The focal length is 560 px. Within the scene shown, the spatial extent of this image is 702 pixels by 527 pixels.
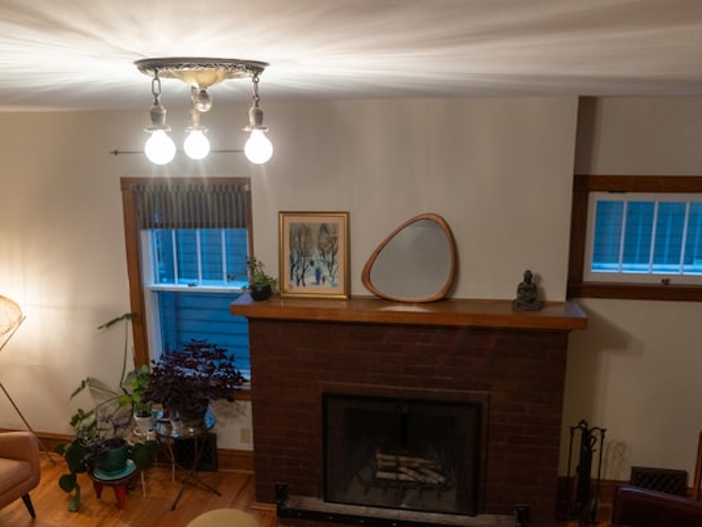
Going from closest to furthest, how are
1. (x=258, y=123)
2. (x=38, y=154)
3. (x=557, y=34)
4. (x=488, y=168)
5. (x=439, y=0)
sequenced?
(x=439, y=0) → (x=557, y=34) → (x=258, y=123) → (x=488, y=168) → (x=38, y=154)

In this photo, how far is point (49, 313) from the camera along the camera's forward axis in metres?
3.89

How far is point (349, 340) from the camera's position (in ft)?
10.5

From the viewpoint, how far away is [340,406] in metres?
3.30

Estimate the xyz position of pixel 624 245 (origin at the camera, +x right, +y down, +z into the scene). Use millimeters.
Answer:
(1611, -108, 3300)

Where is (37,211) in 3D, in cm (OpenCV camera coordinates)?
(-211, -35, 375)

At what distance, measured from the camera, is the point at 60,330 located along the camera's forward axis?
3900mm

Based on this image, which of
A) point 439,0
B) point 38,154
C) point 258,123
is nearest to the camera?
point 439,0

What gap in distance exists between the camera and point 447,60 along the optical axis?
1.49 metres

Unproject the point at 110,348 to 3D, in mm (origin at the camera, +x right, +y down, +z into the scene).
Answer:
(-1657, 585, 3859)

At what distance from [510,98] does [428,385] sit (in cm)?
163

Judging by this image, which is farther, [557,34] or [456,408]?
[456,408]

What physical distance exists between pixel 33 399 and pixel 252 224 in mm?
2201

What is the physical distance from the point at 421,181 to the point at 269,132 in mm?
940

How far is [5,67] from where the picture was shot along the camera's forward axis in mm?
1561

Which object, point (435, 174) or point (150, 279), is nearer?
point (435, 174)

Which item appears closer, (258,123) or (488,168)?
(258,123)

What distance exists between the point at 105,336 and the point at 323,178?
192cm

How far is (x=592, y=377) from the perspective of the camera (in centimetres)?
339

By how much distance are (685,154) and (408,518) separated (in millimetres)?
2572

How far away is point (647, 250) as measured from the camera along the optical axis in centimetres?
330

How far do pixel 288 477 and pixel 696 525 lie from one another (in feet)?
7.13

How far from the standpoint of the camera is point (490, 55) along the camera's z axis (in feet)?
4.60
